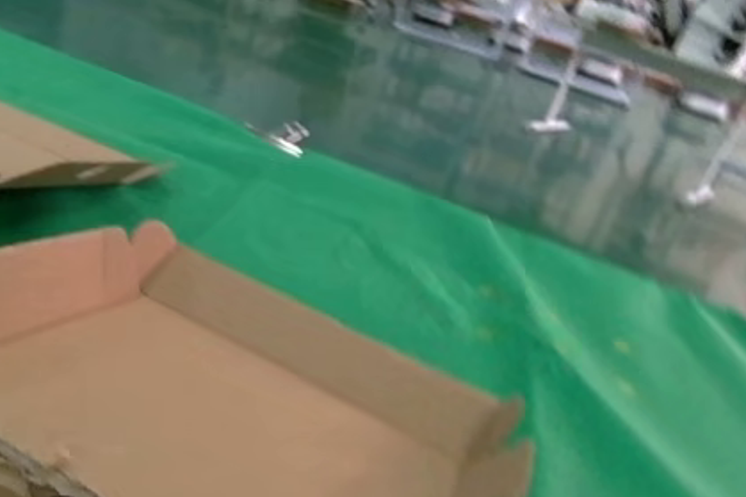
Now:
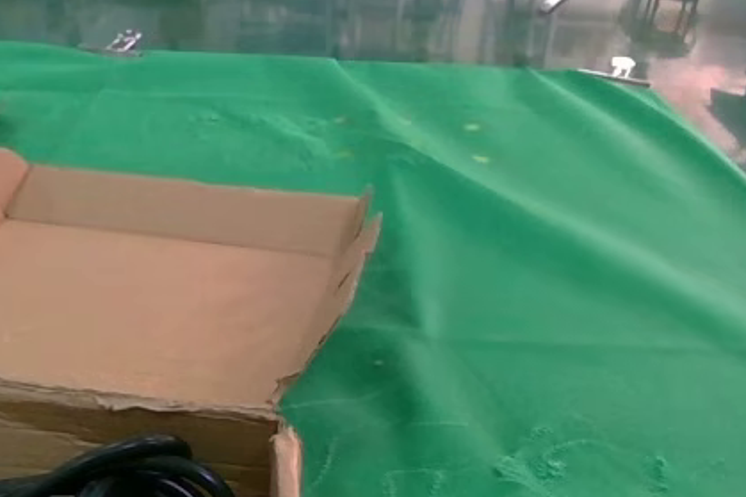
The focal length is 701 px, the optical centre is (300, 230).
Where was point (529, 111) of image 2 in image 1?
[684, 346]
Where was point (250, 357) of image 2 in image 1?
out of view
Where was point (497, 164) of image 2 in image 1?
[643, 400]
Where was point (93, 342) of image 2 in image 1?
[205, 489]
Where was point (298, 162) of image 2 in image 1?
[436, 328]
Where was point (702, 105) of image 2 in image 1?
out of view
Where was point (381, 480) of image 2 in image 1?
out of view
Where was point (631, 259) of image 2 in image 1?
out of view
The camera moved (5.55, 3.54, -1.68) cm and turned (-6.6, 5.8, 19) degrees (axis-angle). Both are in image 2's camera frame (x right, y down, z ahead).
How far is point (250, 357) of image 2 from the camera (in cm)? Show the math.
Match in image 1: out of view, so can't triangulate
Depth by eye ≈ 30.1 cm
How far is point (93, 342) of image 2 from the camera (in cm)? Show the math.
Match in image 1: (205, 489)
Lens distortion: small
Without the rotation = (205, 489) rotated by (6.6, -5.8, -19) degrees = (213, 432)
Shift in x = 213 - 93 = 120 px
Pixels from centre = 213 - 300 = -87 px
Depth = (focal length · move right - pixels from centre · move ahead) / shift = (701 · 5.55 - (-87) · (-1.68)) / 120 = (3890.55 - 146.16) / 120 = 3744.39 / 120 = 31.2 cm
